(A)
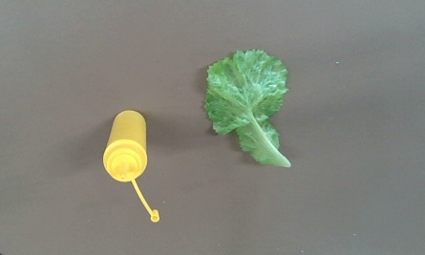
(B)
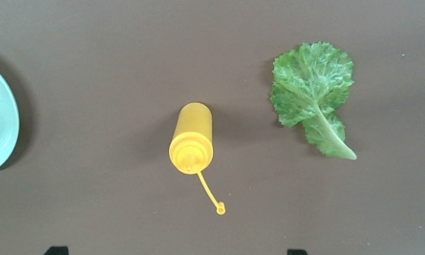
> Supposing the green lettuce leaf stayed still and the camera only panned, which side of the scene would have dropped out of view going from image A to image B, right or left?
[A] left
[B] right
B
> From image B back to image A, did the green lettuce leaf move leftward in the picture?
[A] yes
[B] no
A
